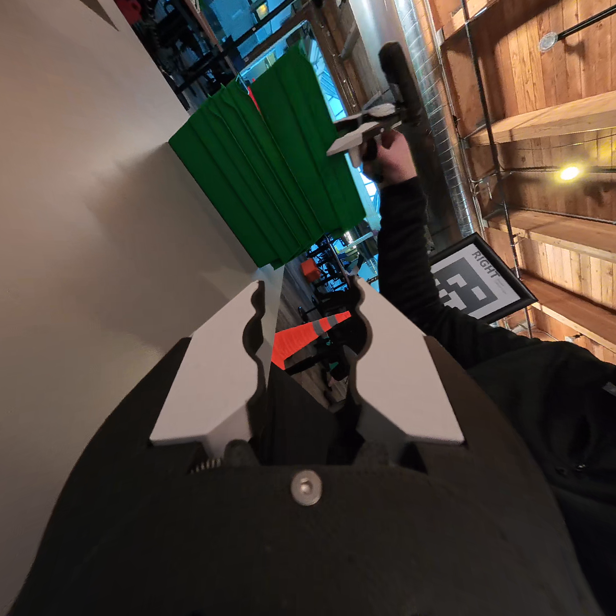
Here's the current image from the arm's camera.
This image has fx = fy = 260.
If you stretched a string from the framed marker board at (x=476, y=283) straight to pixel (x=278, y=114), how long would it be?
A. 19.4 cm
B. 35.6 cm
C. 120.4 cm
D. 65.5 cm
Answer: D.
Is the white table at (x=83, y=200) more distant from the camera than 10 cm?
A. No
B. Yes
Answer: B.
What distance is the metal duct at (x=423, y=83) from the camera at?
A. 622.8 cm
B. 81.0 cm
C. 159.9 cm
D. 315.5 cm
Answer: D.
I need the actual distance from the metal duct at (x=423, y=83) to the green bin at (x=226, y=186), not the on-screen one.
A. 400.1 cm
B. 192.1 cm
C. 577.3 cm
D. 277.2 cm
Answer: A.
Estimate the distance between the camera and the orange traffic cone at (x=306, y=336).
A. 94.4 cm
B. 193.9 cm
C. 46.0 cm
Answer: B.
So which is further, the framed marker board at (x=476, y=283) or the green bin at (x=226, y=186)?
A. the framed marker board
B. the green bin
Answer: A.
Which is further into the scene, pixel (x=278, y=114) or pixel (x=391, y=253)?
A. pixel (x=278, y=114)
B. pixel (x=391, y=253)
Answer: B.
